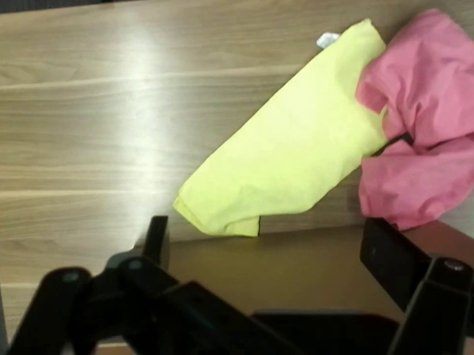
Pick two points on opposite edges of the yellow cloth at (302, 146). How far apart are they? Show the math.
True size ≈ 15.8 cm
Edge pixels: (264, 105), (336, 184)
Apparent size = √((336 − 264)² + (184 − 105)²) = 107 px
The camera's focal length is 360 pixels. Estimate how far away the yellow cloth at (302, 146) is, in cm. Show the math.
Depth = focal length × true size ÷ apparent size = 360 × 15.8 ÷ 107 = 53.2 cm
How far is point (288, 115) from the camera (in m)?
0.528
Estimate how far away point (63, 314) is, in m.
0.091
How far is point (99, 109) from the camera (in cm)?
56.6
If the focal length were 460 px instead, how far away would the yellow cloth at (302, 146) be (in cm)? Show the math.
Depth = focal length × true size ÷ apparent size = 460 × 15.8 ÷ 107 = 67.9 cm
